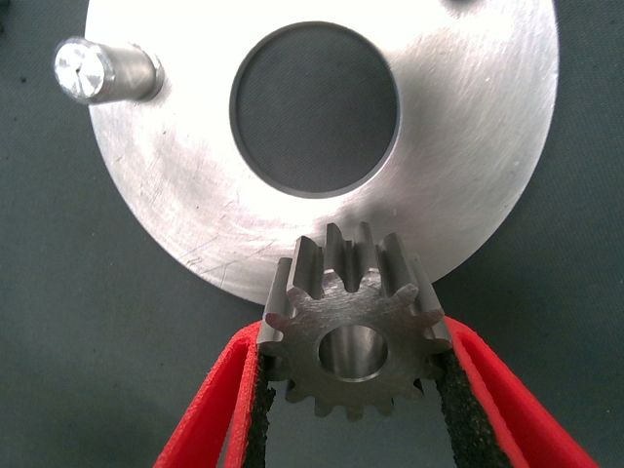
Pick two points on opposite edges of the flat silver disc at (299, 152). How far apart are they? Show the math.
Actual size ~ 13.3 cm
Endpoints: (101, 152), (540, 152)
Apparent size = 540 - 101 = 439 px
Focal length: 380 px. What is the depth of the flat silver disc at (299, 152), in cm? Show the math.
Depth = focal length * actual size / apparent size = 380 * 13.3 / 439 = 11.5 cm
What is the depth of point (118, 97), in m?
0.093
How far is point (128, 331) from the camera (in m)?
0.153
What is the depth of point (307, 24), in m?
0.102
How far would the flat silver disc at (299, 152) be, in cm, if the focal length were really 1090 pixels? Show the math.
Depth = focal length * actual size / apparent size = 1090 * 13.3 / 439 = 33.0 cm
